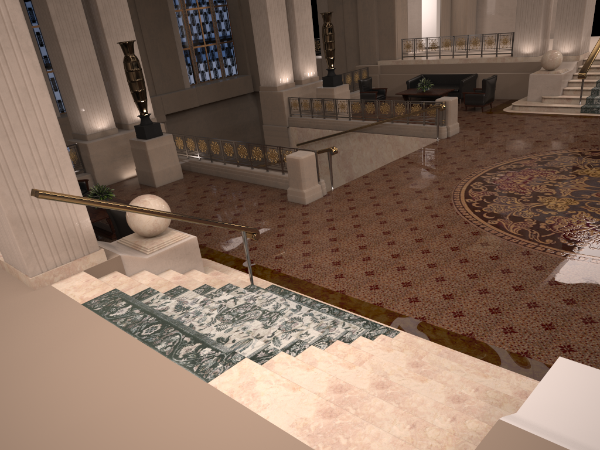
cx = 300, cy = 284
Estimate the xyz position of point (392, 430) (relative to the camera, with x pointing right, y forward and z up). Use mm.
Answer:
(528, 2951, -839)

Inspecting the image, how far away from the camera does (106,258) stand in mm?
5236

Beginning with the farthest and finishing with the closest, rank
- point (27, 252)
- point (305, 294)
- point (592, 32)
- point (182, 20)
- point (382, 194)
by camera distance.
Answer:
1. point (182, 20)
2. point (592, 32)
3. point (382, 194)
4. point (305, 294)
5. point (27, 252)

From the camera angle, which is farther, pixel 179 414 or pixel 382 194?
pixel 382 194

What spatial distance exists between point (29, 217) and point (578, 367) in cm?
454

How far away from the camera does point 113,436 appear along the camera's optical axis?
9.72 feet

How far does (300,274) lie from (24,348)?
347 cm

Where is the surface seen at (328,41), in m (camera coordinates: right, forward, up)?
(0.76, 13.77, 6.48)

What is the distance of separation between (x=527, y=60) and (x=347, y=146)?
220 inches

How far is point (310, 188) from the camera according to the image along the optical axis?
29.2 ft

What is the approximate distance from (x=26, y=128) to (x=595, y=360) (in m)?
5.33

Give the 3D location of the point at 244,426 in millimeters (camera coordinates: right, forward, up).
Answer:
(-316, 2915, -805)

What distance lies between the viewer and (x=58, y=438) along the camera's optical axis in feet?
9.85

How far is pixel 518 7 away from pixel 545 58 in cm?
199

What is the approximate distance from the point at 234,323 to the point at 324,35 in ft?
38.4

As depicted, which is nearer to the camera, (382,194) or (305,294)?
(305,294)

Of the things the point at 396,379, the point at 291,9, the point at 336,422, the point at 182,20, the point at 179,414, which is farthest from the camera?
the point at 182,20

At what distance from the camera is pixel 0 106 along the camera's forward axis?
4.24 m

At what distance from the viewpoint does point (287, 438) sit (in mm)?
2799

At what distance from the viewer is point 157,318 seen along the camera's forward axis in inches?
161

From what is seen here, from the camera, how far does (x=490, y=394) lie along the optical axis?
12.0 ft

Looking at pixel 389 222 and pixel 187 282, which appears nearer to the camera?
pixel 187 282

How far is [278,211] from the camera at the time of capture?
878 centimetres
